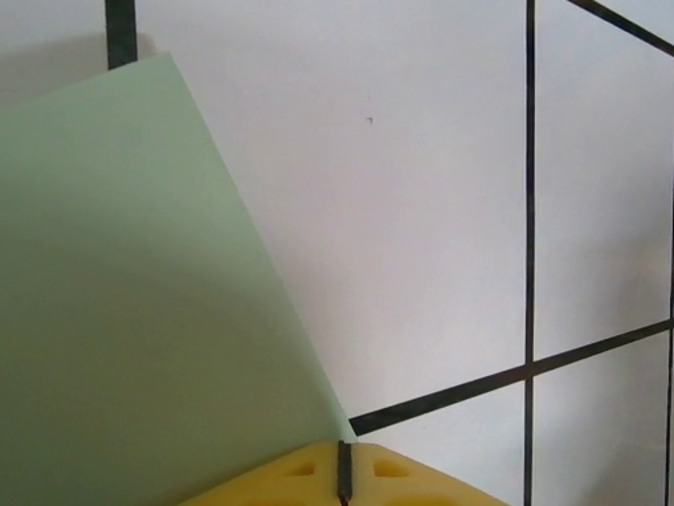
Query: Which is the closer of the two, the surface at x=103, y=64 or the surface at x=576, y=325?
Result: the surface at x=103, y=64
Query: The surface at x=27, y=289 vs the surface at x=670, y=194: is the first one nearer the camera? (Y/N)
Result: Y
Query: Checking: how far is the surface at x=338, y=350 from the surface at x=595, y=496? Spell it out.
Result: twelve centimetres
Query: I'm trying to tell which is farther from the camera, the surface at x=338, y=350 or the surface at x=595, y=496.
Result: the surface at x=595, y=496
